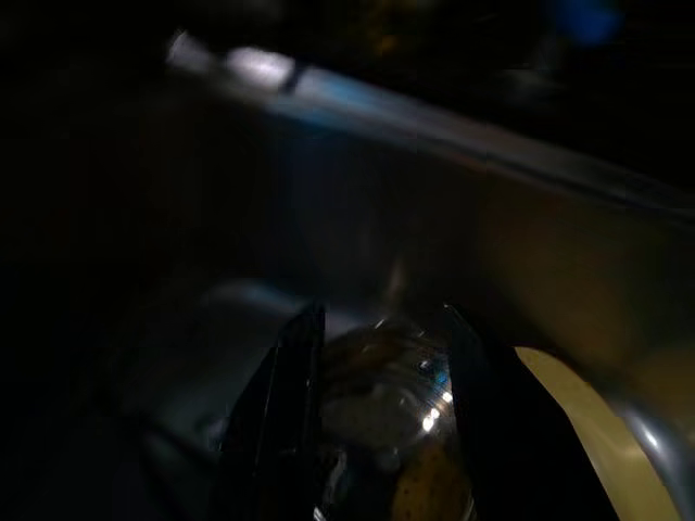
(1) Who's closer to the camera, the spot at pixel (378,309) or the spot at pixel (452,161)?
Solution: the spot at pixel (452,161)
(2) Under 10 centimetres from the camera, the spot at pixel (352,467)?
Solution: no
(3) Find the real distance, not the image one, between the spot at pixel (452,161) and the spot at pixel (425,161). In centimetres, please.
Solution: 1.9 centimetres
(4) depth from camera for the spot at pixel (619,193)
In centimetres, please.
Solution: 29.3 centimetres
(5) How far off is the spot at pixel (340,413) from whoever took this picture, in centimetres?
Solution: 34.1 centimetres
(6) How far does the spot at pixel (413,502) lie from the point of view of this shot, in centimetres?
Solution: 30.6 centimetres
